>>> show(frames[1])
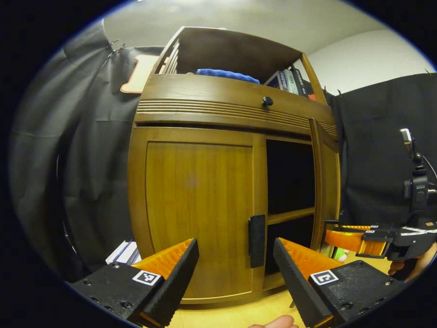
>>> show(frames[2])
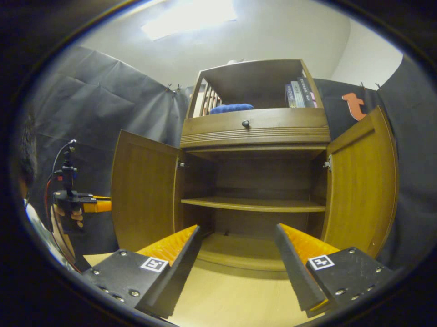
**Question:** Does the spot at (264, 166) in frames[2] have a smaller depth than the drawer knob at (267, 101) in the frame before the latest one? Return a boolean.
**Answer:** False

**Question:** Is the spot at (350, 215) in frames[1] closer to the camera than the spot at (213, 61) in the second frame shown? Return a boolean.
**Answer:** True

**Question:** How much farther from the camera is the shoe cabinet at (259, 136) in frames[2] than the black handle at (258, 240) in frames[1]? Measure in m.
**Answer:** 0.202 m.

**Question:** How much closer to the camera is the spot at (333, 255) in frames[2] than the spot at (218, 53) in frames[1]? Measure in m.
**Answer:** 0.495 m.

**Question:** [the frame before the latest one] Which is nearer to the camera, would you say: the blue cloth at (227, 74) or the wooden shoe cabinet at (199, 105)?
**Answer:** The wooden shoe cabinet.

